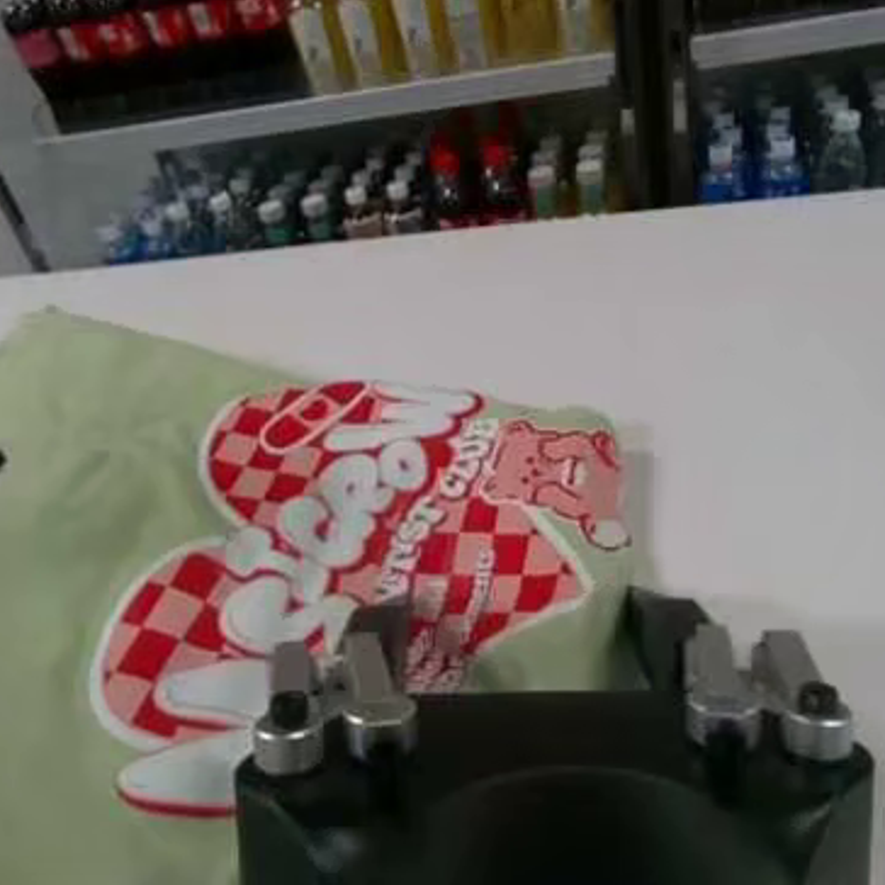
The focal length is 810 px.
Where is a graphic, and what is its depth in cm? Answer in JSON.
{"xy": [344, 472], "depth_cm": 28.7}
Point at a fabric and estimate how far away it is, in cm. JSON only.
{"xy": [144, 514], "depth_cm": 29.8}
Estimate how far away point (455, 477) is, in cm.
27.1
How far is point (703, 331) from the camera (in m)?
0.34
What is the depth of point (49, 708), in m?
0.24
